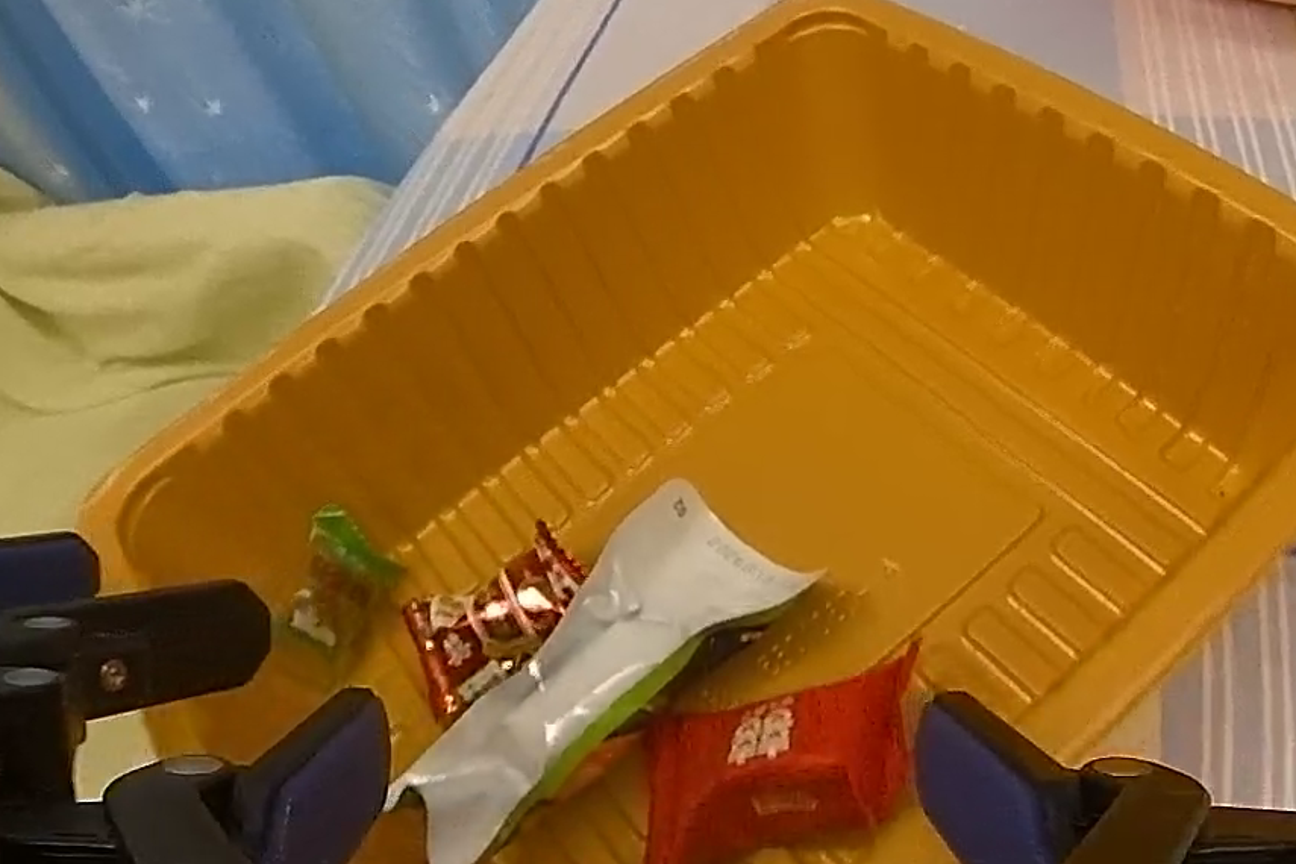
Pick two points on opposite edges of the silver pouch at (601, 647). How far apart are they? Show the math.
Actual size ≈ 9.9 cm
Opposite edges: (420, 798), (737, 535)
Size in pixels = sqrt((737 - 420)^2 + (798 - 535)^2) = 412 px
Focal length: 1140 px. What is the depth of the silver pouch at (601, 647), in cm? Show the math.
Depth = focal length * actual size / size in pixels = 1140 * 9.9 / 412 = 27.4 cm
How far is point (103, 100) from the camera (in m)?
0.95
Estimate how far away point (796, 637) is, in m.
0.27
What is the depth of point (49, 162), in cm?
100.3
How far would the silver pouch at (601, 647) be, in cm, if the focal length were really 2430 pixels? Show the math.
Depth = focal length * actual size / size in pixels = 2430 * 9.9 / 412 = 58.4 cm
